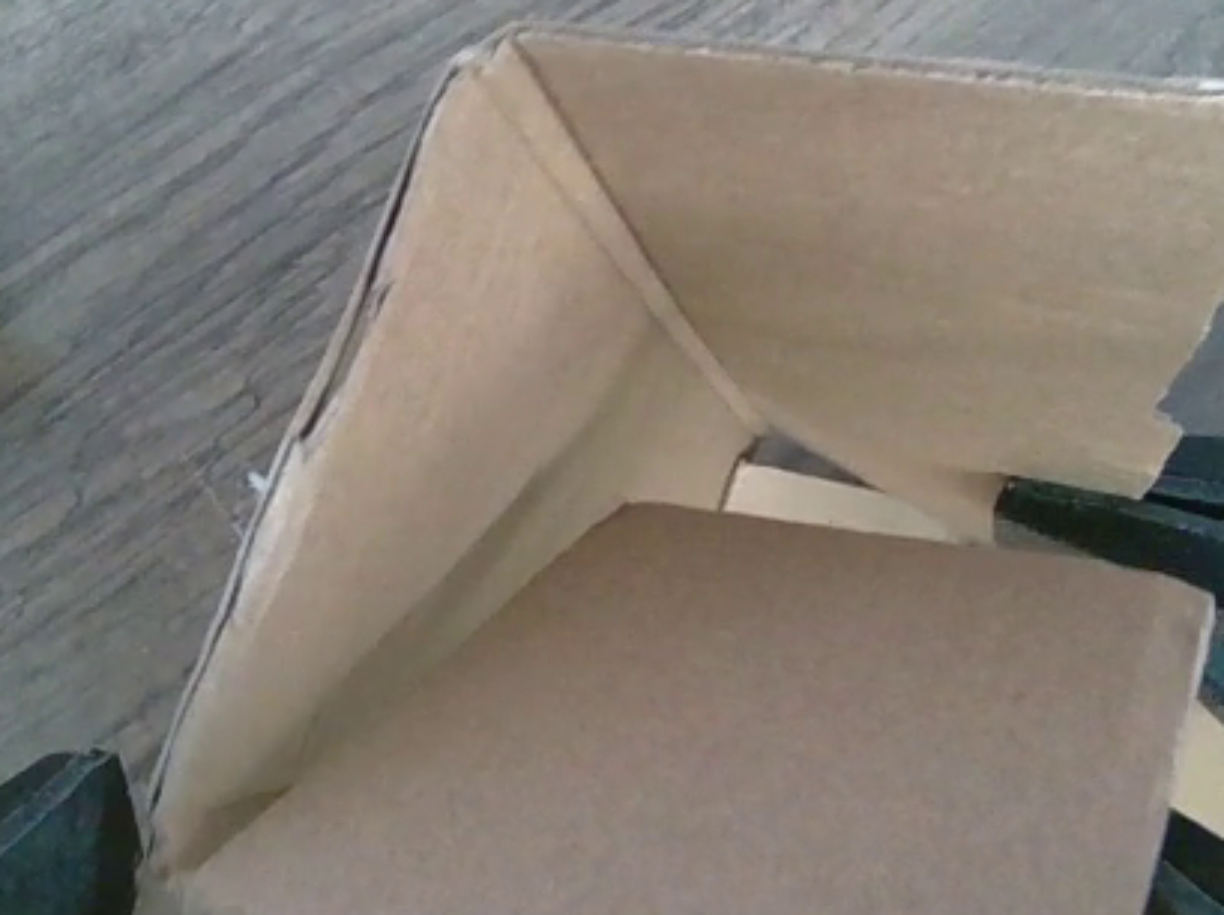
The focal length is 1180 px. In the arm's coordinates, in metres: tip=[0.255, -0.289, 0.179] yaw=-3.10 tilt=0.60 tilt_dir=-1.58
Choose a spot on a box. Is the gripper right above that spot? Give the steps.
Box: pixel (579, 781)
Spot straight below the gripper: (561, 816)
Error right in the picture ≈ 0.001 m
Error up in the picture ≈ 0.004 m
Picture right, in the arm's axes = (cos(yaw), sin(yaw)) = (cos(-3.10), sin(-3.10)) = (-0.999, -0.042)
Picture up, in the arm's axes = (-sin(yaw), cos(yaw)) = (0.042, -0.999)
Move = error right × picture right + error up × picture up = 0.001 × (-0.999, -0.042) + 0.004 × (0.042, -0.999) = (-0.001, -0.004) m
New position = tip + move = (0.255, -0.289) + (-0.001, -0.004) = (0.254, -0.293) m
Length of the move = √((-0.001)² + (-0.004)²) = 0.004 m
Lined up (within 0.02 m)? 0.004 < 0.02, so yes
